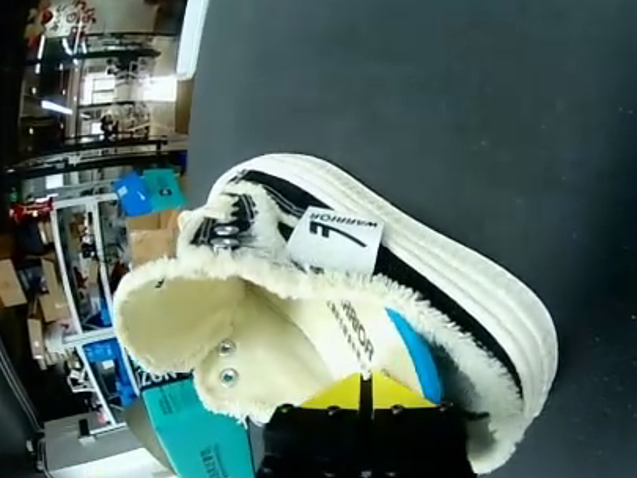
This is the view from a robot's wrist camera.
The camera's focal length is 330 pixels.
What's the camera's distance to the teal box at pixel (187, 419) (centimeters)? The distance between the lens and the teal box at pixel (187, 419) is 39.4 cm.
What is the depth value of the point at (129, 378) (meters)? The camera is separated from the point at (129, 378) by 2.677 m.
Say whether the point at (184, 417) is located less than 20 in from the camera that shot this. Yes.
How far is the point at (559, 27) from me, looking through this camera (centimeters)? The point at (559, 27) has a depth from the camera of 8.2 cm.
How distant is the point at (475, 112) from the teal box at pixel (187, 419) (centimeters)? Measured in 3D, the distance from the teal box at pixel (187, 419) to the point at (475, 112) is 48.4 cm.
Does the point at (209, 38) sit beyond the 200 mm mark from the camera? Yes.
